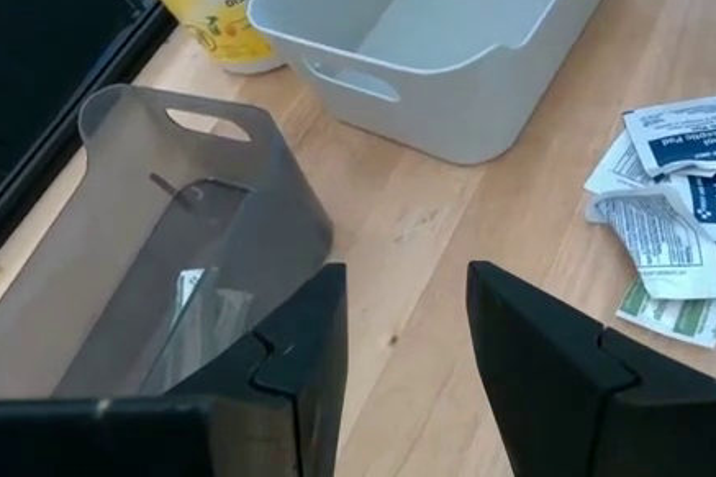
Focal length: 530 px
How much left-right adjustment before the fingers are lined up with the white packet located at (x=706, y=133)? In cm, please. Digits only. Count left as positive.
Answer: -14.1
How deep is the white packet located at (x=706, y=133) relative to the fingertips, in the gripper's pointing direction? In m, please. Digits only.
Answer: 0.124
